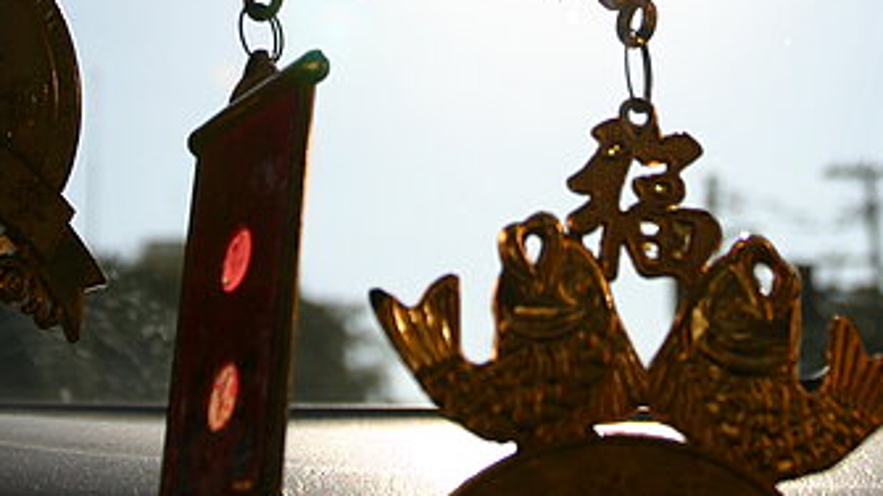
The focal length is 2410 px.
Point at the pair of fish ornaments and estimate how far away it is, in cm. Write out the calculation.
Pixel: (676, 389)
Opposite edges: (412, 373), (850, 452)
Size in the image = √((850 − 412)² + (452 − 373)²) = 445 px
True size ≈ 7.6 cm
Distance = focal length × true size / size in the image = 2410 × 7.6 / 445 = 41.2 cm
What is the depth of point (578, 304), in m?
0.424
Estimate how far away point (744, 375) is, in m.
0.416
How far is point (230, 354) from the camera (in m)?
0.435
